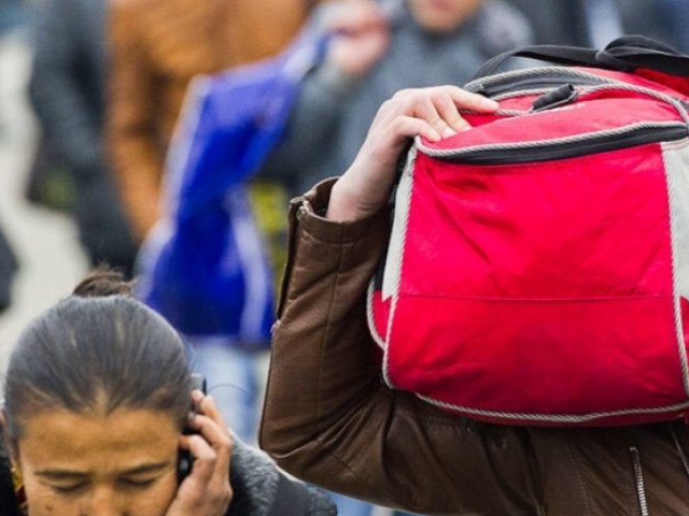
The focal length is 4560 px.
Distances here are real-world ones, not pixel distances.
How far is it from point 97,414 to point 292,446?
19.5 inches

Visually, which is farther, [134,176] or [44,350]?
[134,176]

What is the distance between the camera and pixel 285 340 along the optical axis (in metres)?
6.48

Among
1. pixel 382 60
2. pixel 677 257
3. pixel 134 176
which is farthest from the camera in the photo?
pixel 134 176

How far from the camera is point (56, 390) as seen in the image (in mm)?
6241

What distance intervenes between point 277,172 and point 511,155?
6.90 meters

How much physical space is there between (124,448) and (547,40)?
1044 centimetres

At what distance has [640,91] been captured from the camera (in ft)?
20.5

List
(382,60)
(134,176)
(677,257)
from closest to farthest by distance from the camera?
1. (677,257)
2. (382,60)
3. (134,176)

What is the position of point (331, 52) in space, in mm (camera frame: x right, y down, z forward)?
(-38, -582, 12886)

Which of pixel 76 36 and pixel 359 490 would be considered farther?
pixel 76 36

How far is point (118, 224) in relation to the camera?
16.3 metres

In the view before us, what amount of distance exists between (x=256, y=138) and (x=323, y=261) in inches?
251

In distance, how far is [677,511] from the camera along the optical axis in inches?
246

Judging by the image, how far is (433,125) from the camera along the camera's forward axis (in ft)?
20.2

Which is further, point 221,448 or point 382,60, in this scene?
point 382,60

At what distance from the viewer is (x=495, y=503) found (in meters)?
6.65

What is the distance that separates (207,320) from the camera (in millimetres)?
12965

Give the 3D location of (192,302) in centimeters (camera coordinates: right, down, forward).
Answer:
(-43, 13, 1294)

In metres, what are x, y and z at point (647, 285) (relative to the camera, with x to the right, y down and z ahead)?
(0.40, 0.04, 5.95)

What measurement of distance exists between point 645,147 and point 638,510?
1.88 ft

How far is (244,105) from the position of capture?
12.7 meters

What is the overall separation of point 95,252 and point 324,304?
9.91 meters
